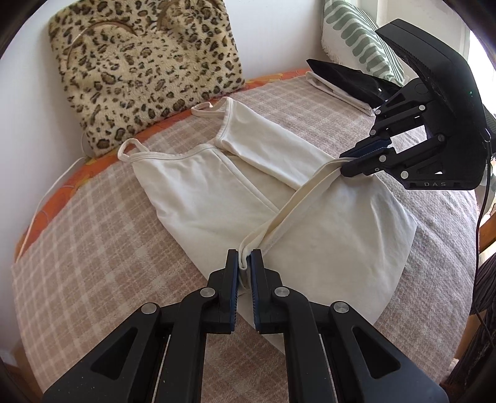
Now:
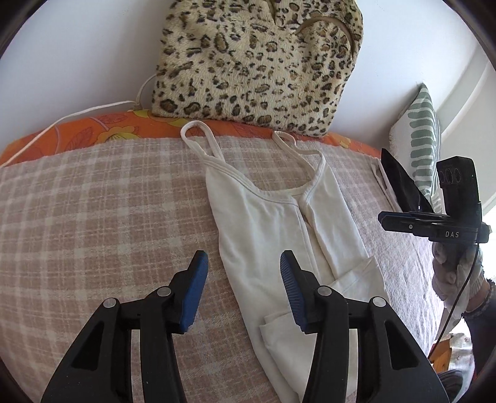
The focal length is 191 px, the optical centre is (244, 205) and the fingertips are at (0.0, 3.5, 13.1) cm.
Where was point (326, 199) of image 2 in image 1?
[243, 127]
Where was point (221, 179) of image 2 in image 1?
[142, 165]
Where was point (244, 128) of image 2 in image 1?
[167, 122]
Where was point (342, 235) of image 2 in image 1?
[276, 146]
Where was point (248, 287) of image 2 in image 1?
[184, 229]
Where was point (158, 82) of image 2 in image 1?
[87, 133]
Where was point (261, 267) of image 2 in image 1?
[193, 210]
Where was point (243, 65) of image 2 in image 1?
[134, 80]
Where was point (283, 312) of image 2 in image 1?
[226, 238]
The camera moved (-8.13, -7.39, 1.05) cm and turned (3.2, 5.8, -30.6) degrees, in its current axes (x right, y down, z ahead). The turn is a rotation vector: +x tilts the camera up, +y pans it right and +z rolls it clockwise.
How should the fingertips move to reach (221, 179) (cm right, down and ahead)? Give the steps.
In image 1: (142, 165)
Lens distortion: too large to triangulate
Depth ≈ 18.4 cm
Right of the camera = (x - centre x) · depth / focal length = (221 - 244) · 18.4 / 191 = -2.2 cm
Down from the camera = (y - centre y) · depth / focal length = (179 - 205) · 18.4 / 191 = -2.5 cm
Offset = (right, down, depth) - fingertips = (-2.2, -2.5, 18.4) - (0.0, 3.5, 13.1) = (-2.2, -6.0, 5.3) cm
Between the fingers? no
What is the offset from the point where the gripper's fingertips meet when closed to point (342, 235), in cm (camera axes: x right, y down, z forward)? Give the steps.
In image 1: (276, 146)
Lens distortion: too large to triangulate
Depth ≈ 22.4 cm
Right of the camera ≈ 12.8 cm
Down from the camera ≈ 3.9 cm
Offset = (right, down, depth) - fingertips = (12.8, 3.9, 22.4) - (0.0, 3.5, 13.1) = (12.8, 0.4, 9.3) cm
Between the fingers? no
